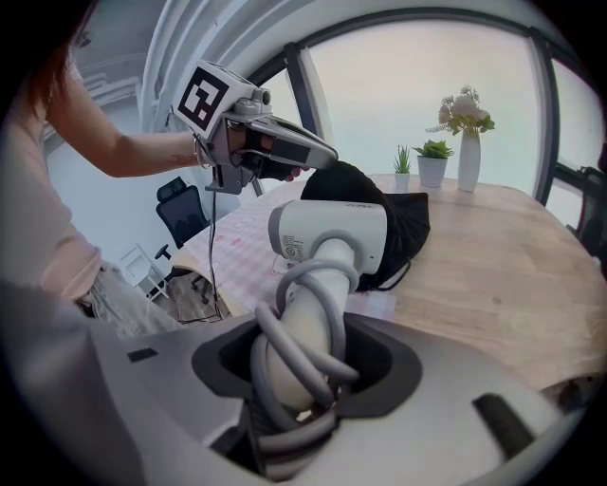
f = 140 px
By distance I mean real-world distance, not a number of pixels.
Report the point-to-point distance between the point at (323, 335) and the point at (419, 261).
About 7.6 in
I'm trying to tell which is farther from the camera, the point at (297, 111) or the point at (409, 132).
The point at (297, 111)
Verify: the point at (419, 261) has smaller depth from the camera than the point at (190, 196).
Yes
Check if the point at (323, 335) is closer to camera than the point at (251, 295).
Yes
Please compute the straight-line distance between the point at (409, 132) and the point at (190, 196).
About 75.6 in
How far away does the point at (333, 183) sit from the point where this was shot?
About 6.5 in
